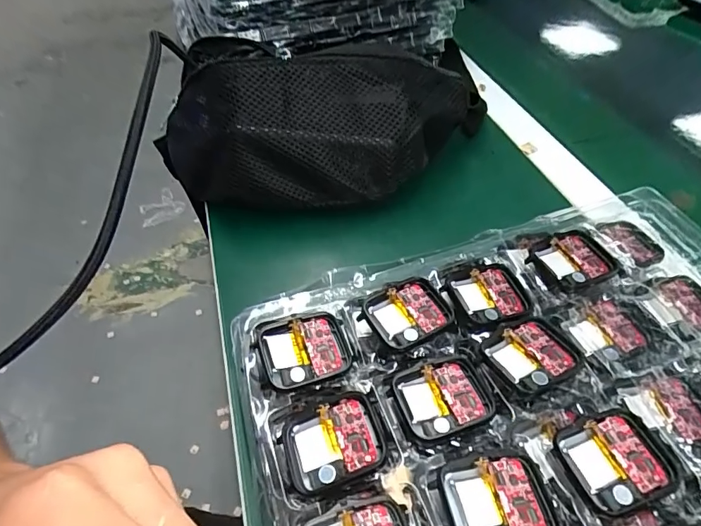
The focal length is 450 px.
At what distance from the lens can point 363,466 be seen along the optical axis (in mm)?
191

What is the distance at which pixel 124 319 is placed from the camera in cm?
116.0

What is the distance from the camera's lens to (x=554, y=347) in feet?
0.74

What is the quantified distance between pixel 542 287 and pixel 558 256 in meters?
0.02

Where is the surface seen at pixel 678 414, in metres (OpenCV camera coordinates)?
(0.159, 0.073, 0.217)

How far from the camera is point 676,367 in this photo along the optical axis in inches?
8.89

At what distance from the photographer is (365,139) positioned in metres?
0.34

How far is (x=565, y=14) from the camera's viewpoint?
1.68m

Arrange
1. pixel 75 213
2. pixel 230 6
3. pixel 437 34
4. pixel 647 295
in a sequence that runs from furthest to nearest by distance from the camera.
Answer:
1. pixel 75 213
2. pixel 437 34
3. pixel 230 6
4. pixel 647 295

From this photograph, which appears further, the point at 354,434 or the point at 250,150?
the point at 250,150

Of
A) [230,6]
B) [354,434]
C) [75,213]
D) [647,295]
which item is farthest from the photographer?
[75,213]

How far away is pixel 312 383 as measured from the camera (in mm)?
217

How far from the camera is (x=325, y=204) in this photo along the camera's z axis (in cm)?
36.1

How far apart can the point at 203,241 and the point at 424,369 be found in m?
1.16

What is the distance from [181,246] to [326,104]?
1072 millimetres

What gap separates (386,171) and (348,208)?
0.138ft

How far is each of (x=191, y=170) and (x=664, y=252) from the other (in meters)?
0.36

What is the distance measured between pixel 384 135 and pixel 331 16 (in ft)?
0.62

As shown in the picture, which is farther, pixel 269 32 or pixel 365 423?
pixel 269 32

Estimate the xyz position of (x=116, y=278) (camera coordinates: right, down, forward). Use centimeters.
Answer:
(-64.1, 4.4, 122.3)

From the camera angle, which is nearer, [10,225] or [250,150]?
[250,150]

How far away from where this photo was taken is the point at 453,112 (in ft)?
1.21

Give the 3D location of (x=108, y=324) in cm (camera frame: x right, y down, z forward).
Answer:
(-62.8, 16.0, 115.9)
